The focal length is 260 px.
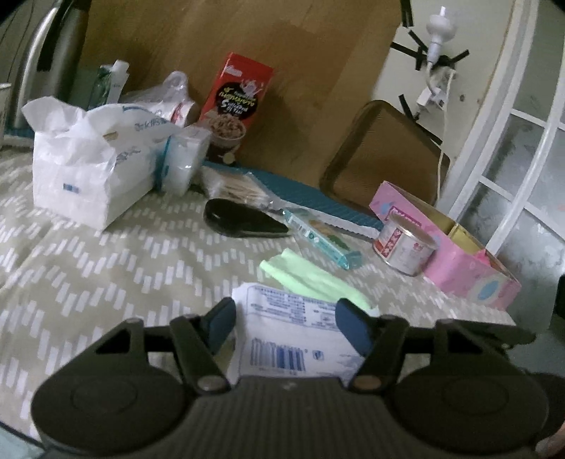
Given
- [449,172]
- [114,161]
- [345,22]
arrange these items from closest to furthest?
[114,161], [345,22], [449,172]

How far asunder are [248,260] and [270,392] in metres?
0.158

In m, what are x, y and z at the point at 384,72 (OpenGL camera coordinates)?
(0.226, 0.399, -0.496)

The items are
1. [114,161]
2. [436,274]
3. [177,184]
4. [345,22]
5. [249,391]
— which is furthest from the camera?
[345,22]

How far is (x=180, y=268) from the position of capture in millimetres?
165

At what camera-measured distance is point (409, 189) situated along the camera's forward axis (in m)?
0.656

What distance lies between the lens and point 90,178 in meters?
0.133

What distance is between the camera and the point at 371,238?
1.283ft

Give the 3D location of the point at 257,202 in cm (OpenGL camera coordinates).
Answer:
(-3.5, 4.4, -28.8)

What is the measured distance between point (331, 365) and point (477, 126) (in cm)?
87.9

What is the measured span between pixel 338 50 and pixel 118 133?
19.06 inches

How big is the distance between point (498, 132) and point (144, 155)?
3.041 feet

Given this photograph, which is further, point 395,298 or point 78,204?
point 395,298

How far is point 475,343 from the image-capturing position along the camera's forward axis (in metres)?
0.063

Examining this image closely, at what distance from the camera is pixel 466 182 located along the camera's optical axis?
698 millimetres

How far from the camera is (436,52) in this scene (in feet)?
1.320

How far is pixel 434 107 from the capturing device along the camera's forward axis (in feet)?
1.765

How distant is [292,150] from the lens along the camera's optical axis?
0.550 metres

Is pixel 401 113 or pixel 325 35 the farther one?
pixel 401 113

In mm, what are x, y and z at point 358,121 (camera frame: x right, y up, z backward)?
(160, 277, -543)

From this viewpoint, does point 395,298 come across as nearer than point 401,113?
Yes

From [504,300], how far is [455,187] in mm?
451

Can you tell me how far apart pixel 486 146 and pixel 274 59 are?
696 mm
